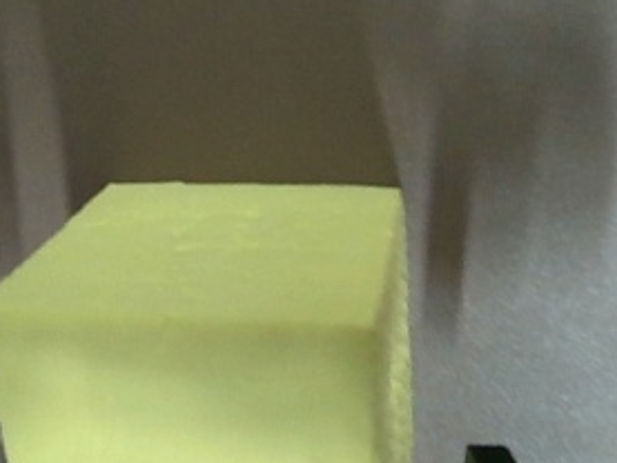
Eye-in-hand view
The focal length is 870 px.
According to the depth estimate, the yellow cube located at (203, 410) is 12.7 cm from the camera.
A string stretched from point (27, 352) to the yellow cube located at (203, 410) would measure 2.7 cm.
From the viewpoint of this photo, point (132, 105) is 17.4 cm away.
